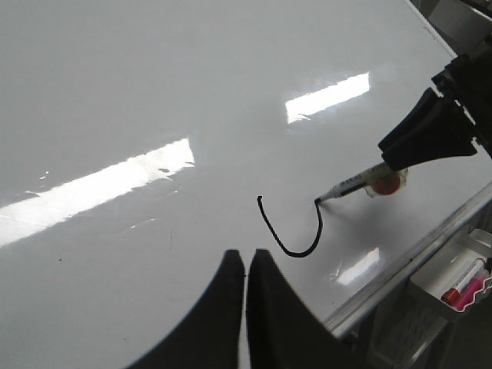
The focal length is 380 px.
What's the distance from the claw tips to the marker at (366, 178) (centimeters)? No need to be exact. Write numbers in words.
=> Twenty-eight centimetres.
